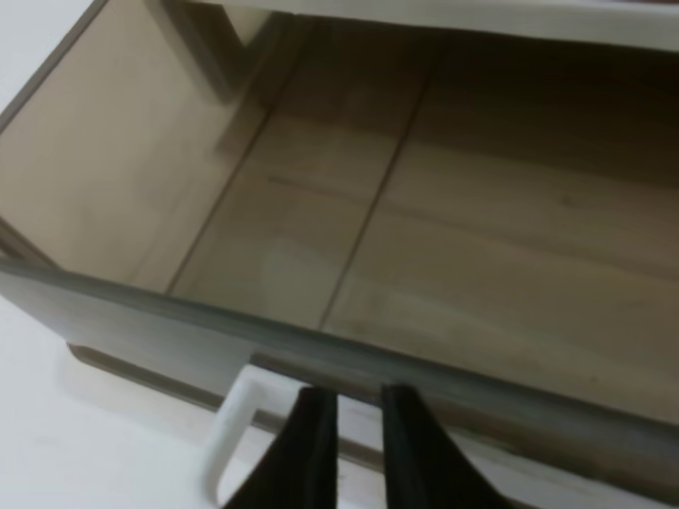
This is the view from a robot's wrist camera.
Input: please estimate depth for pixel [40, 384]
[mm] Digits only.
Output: 240
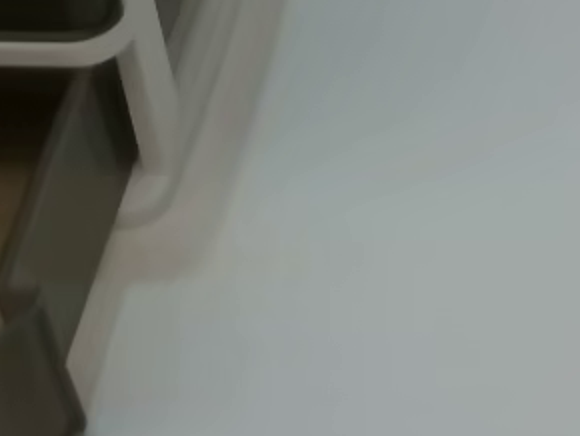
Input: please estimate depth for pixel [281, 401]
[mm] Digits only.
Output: 436
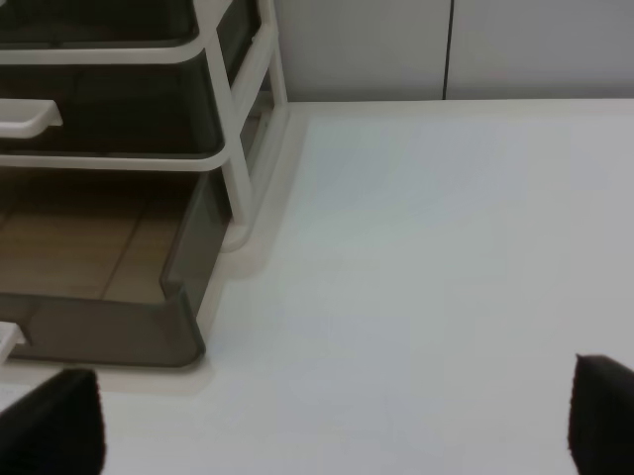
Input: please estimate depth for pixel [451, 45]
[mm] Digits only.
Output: 611
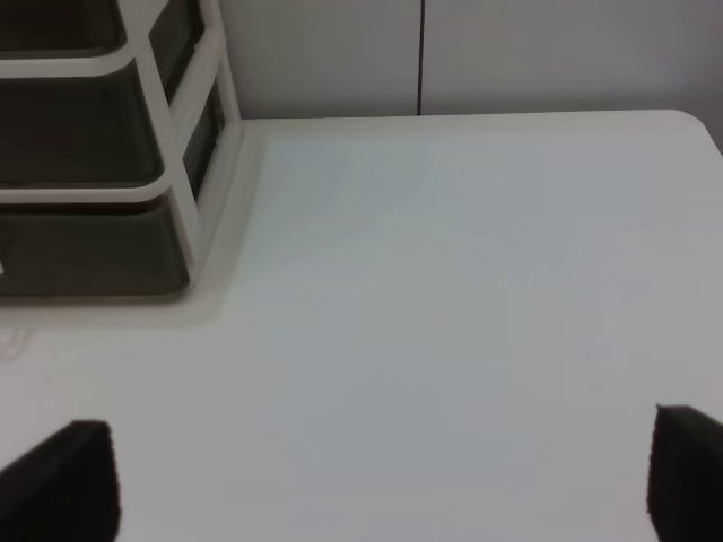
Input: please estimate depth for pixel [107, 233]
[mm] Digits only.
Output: 439
